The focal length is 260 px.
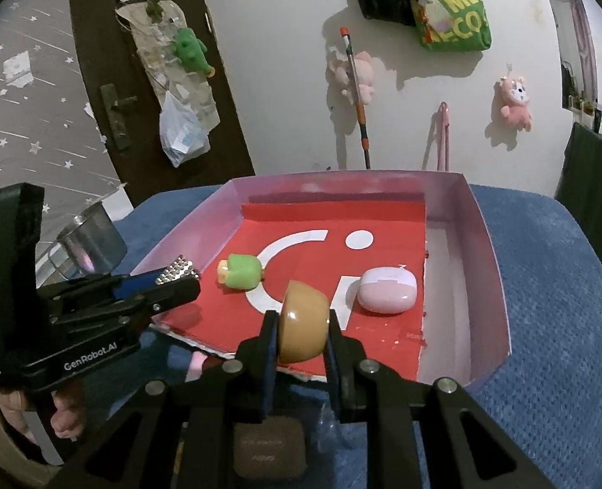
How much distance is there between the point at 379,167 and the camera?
1237 mm

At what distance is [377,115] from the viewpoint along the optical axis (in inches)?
42.17

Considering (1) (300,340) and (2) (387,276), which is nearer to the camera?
(1) (300,340)

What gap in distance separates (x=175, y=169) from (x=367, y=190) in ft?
2.991

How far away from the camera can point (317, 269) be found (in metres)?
0.275

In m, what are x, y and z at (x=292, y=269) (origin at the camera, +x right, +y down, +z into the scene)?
(-0.009, 0.027, 0.283)

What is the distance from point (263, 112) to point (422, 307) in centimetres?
133.3

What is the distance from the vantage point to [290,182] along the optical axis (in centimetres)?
33.5

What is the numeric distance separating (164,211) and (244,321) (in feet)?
1.356

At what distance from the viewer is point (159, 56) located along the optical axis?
2.342 ft

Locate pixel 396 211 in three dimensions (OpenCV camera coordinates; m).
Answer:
(0.114, -0.040, 0.292)

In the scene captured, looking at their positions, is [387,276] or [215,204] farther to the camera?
[215,204]

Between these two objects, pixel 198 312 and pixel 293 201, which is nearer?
pixel 198 312

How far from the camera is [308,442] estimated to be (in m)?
0.137

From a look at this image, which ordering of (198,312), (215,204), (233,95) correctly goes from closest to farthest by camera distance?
(198,312) < (215,204) < (233,95)

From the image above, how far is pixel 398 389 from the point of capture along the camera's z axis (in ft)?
0.212

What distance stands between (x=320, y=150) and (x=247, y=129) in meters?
0.438

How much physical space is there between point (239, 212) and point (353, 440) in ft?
1.087

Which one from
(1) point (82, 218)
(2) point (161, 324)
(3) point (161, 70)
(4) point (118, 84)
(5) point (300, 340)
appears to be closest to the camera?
(5) point (300, 340)

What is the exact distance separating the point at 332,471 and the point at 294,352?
4.27 inches

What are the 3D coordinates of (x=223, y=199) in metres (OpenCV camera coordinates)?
(-0.109, -0.065, 0.352)

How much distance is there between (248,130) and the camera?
134.8 centimetres

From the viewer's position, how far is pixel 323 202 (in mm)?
325
